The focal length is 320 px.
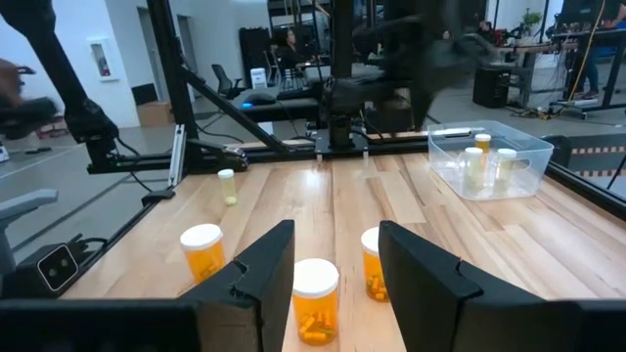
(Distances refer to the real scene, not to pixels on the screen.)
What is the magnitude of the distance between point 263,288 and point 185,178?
0.693m

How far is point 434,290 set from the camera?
0.069 m

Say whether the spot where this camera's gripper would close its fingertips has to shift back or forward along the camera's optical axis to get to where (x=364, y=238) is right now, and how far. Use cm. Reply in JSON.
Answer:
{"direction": "forward", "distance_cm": 20.4}

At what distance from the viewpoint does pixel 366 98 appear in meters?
0.386

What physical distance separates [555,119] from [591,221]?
3.937 meters

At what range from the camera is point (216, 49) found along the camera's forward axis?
4481 mm

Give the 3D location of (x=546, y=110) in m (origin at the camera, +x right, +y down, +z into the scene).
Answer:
(2.641, -0.744, 3.537)

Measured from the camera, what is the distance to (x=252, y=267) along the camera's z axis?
7.1cm

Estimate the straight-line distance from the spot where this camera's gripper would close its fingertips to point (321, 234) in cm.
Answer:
34.5

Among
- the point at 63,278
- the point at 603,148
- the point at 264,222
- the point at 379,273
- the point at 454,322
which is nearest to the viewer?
the point at 454,322

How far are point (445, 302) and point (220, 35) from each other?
4966mm

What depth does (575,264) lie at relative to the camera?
0.346 metres

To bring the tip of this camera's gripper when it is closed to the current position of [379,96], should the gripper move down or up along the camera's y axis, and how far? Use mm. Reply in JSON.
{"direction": "up", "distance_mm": 119}

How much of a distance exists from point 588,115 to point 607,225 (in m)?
4.167

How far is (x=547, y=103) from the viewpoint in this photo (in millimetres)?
3591

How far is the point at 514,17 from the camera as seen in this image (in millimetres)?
4019

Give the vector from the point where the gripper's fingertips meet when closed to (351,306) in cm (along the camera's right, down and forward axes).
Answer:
(3.0, 11.2, 21.0)

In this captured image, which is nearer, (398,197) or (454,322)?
(454,322)

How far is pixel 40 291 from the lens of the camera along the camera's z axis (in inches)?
14.19

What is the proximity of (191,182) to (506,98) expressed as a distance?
13.967ft

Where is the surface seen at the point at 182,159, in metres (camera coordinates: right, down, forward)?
(-0.283, -0.038, 0.696)

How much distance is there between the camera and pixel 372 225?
18.04 inches

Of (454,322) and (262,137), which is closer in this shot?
(454,322)

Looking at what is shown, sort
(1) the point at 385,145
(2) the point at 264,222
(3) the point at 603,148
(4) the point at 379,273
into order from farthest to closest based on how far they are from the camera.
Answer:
(3) the point at 603,148 → (1) the point at 385,145 → (2) the point at 264,222 → (4) the point at 379,273

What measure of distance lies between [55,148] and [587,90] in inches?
248.49

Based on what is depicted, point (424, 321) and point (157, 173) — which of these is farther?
point (157, 173)

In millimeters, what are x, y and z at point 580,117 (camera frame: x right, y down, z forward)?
(2977, -656, 3478)
